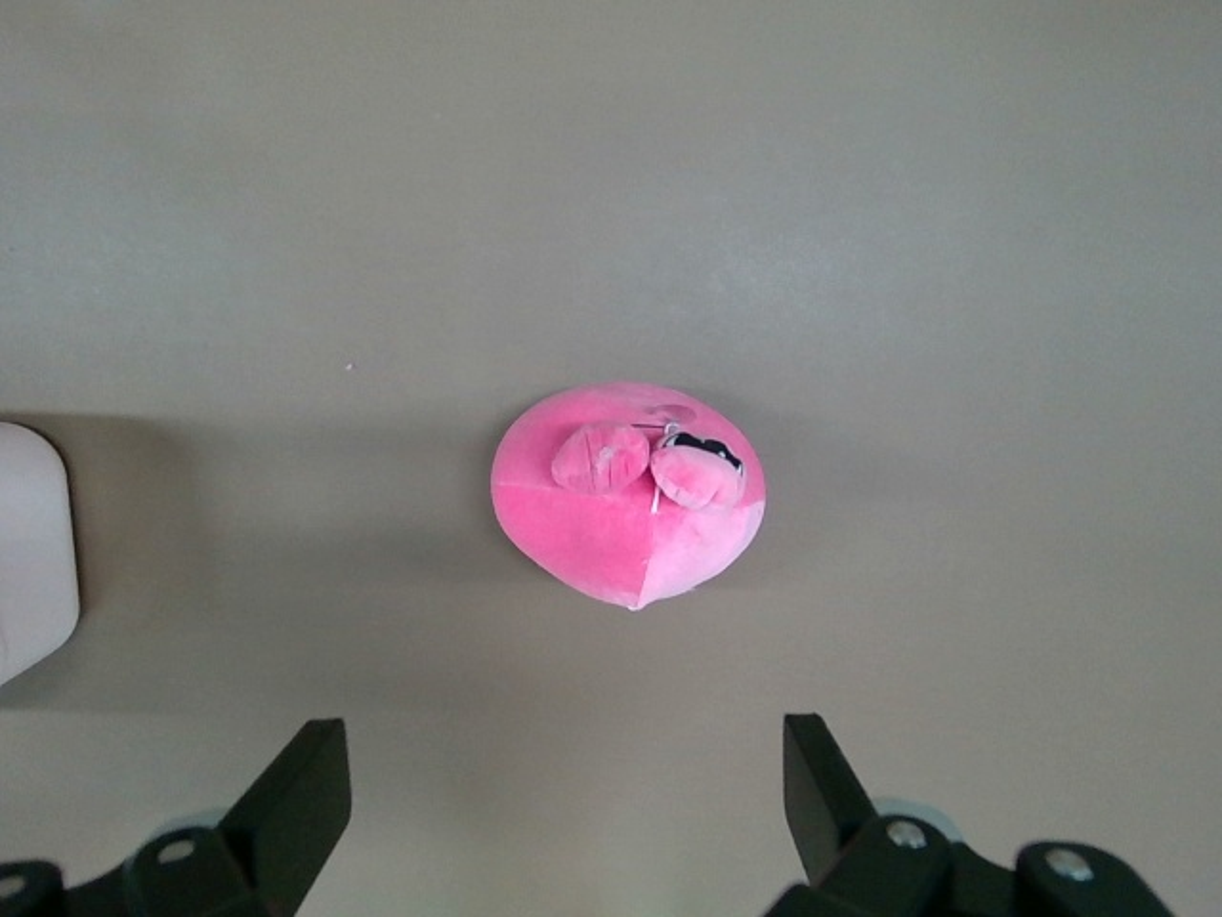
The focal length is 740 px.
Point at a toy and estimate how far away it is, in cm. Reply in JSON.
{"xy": [631, 493], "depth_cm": 42.8}
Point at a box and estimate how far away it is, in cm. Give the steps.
Pixel: (29, 554)
Opposite edges: (41, 434), (41, 660)
Size in the image = 660 - 434 = 226 px
True size ≈ 17.4 cm
Depth = focal length · true size / size in the image = 740 · 17.4 / 226 = 57.0 cm
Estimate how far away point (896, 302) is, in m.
0.56
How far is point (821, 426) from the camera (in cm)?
57.3
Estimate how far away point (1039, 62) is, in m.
0.52
